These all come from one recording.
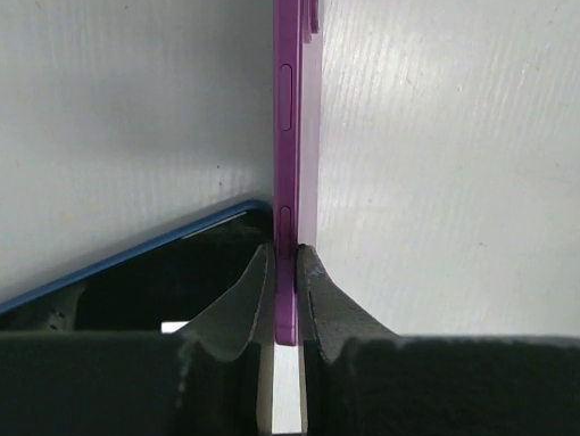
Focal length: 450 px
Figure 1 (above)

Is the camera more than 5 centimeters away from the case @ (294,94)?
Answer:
Yes.
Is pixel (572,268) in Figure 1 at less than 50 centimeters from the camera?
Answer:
Yes.
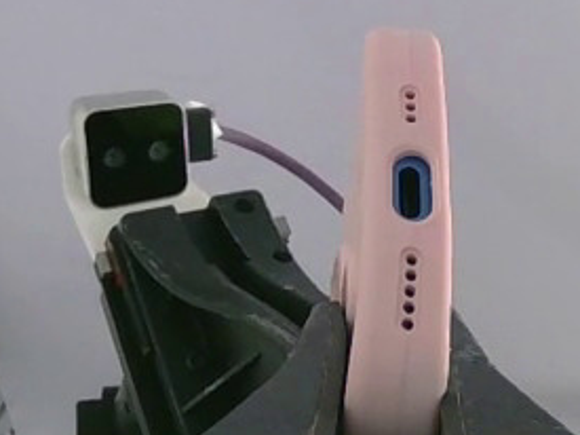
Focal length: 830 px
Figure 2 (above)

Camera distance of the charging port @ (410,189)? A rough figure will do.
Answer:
12 centimeters.
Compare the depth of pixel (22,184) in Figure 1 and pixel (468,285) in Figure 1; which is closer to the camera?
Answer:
Pixel (22,184) in Figure 1.
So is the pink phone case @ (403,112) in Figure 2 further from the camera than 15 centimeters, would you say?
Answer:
No.
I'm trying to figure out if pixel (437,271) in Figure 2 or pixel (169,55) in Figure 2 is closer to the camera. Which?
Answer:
Pixel (437,271) in Figure 2.
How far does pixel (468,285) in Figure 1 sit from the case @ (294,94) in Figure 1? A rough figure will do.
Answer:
17 centimeters.
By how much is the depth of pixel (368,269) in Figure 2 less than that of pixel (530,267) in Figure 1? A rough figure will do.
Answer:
13 centimeters.
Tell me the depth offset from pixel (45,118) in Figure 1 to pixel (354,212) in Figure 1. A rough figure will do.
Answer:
4 centimeters.
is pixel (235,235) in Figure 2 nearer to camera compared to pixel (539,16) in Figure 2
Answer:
Yes.
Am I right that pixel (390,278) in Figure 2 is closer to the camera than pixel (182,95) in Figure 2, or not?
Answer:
Yes.
